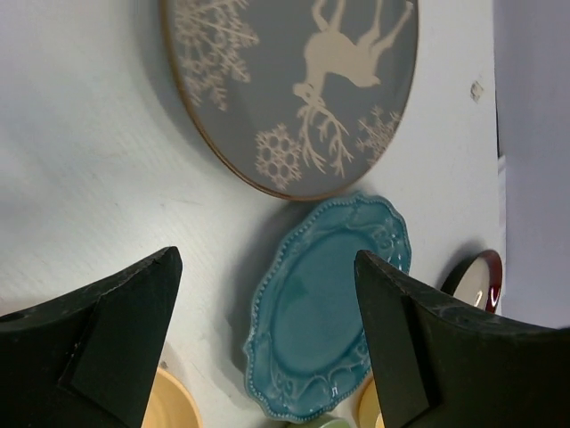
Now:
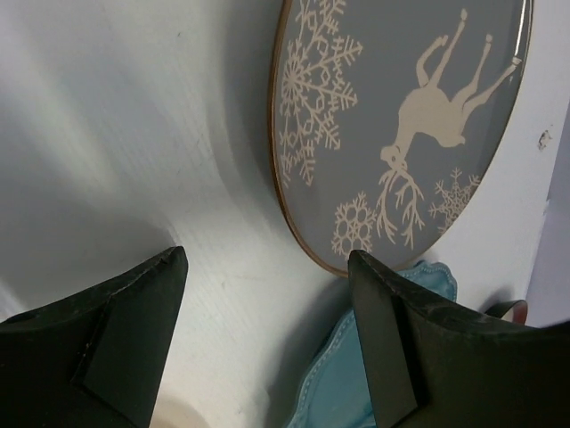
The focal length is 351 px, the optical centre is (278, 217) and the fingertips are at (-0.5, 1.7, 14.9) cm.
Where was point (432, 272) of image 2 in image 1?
[370, 203]
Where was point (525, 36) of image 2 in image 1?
out of view
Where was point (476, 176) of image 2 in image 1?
[396, 112]
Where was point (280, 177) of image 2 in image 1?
[188, 97]
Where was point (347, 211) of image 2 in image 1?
[269, 139]
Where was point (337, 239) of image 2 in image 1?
[261, 162]
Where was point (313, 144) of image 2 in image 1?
[220, 75]
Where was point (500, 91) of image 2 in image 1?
[402, 35]
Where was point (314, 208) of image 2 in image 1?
[233, 132]
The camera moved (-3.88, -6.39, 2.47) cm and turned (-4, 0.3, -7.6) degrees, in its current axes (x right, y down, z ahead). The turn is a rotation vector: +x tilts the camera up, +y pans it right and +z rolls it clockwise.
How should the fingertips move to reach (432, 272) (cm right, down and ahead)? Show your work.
Same point in image 1: (370, 203)
Lens distortion: small
Corrected for the turn = (370, 203) rotated by (4, -0.3, 7.6) degrees = (371, 191)
Disparity in y = 191 − 272 = -81 px
Pixels from centre = 191 − 217 = -26 px
Depth = (focal length × move down − pixels from centre × move ahead) / disparity = (351 × (-6.39) − (-26) × 2.47) / (-81) = (-2242.89 − (-64.22)) / (-81) = -2178.67 / (-81) = 26.9 cm
Right of the camera = (x − centre x) × depth / focal length = (432 − 278) × 26.9 / 351 = 11.8 cm
Down from the camera = (y − centre y) × depth / focal length = (272 − 217) × 26.9 / 351 = 4.2 cm
From the fingertips = (right, down, depth) − fingertips = (11.8, 4.2, 26.9) − (-0.5, 1.7, 14.9) = (12.3, 2.5, 12.0) cm
Between the fingers? no
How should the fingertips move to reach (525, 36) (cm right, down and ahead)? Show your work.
Same point in image 1: out of view, so can't triangulate
Estimated depth ≈ 25.1 cm
Right of the camera ≈ 18.0 cm
Down from the camera ≈ -13.1 cm
From the fingertips = (right, down, depth) − fingertips = (18.0, -13.1, 25.1) − (-0.5, 1.7, 14.9) = (18.5, -14.8, 10.2) cm
Between the fingers? no
